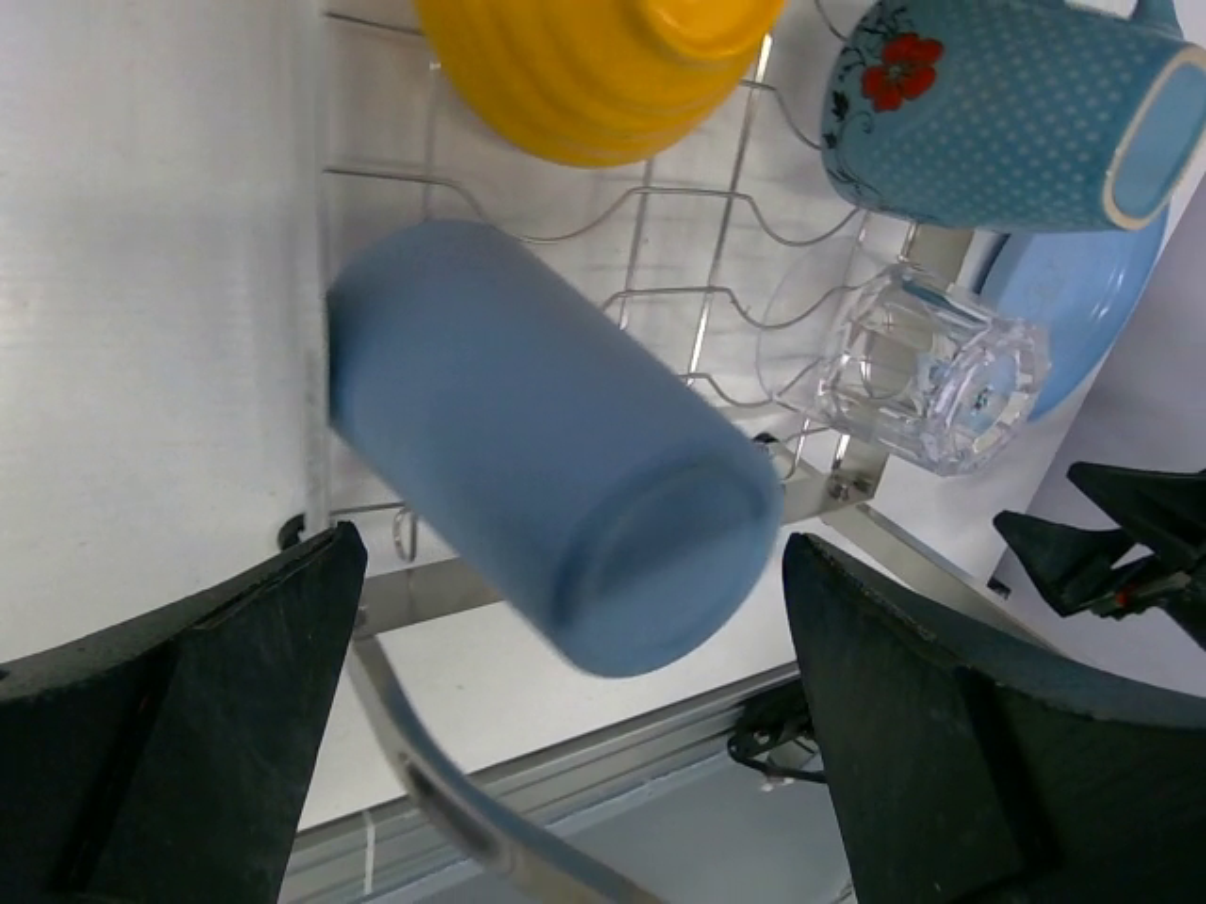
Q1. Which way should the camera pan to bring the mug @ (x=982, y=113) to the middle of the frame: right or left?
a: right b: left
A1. a

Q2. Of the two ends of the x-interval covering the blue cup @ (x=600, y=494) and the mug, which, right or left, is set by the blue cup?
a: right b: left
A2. b

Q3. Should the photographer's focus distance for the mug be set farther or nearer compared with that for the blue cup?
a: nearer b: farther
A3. b

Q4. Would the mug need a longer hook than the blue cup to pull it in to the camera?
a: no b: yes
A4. b

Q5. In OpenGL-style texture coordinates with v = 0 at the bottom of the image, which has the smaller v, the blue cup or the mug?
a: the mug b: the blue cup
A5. b

